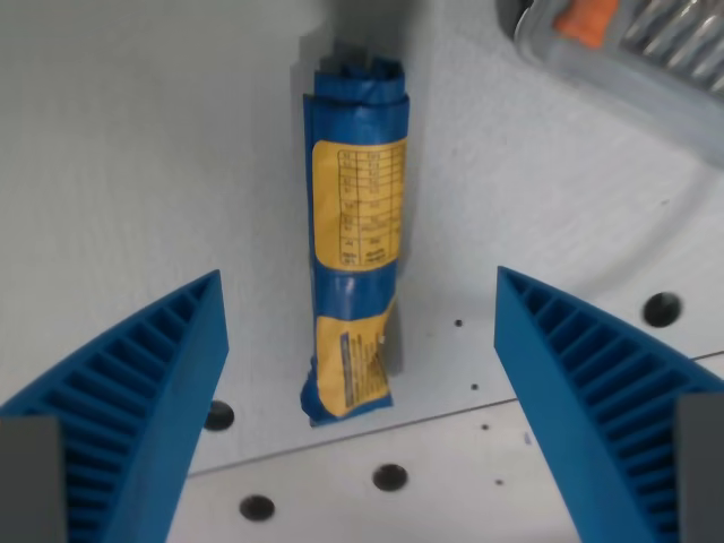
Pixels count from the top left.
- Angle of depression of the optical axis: 63°
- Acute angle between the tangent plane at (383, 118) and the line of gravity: 71°
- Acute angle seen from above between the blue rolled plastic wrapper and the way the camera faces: 4°
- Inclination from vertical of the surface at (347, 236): 81°
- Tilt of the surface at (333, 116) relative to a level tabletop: 32°
